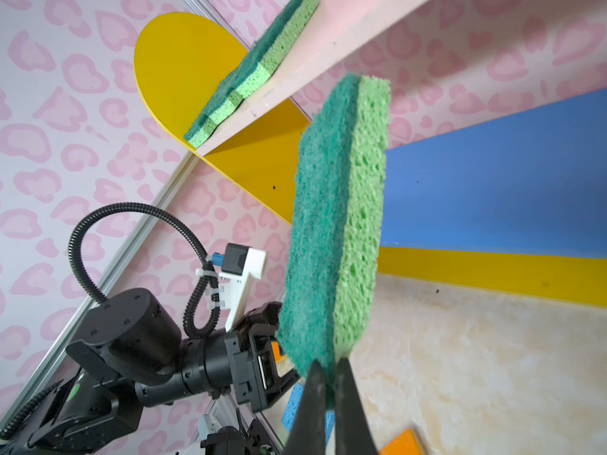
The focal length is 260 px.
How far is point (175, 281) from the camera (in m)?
0.671
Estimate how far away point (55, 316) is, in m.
0.537
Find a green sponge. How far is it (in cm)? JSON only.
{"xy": [343, 143], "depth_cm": 9.7}
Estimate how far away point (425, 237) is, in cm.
36.0
